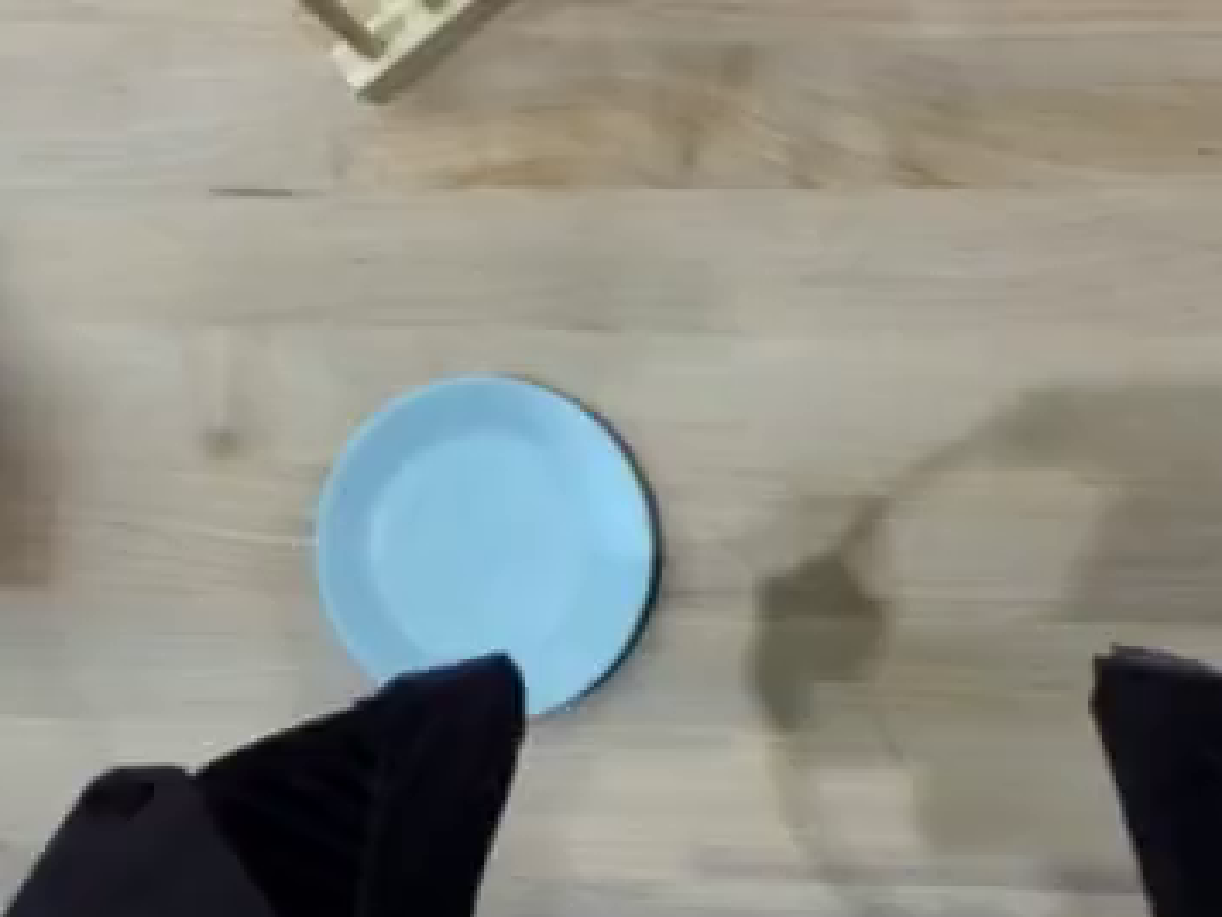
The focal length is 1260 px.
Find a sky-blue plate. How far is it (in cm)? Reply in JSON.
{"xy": [485, 530], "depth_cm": 41.6}
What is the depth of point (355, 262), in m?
0.420
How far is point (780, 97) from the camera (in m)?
0.402
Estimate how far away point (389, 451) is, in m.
0.416
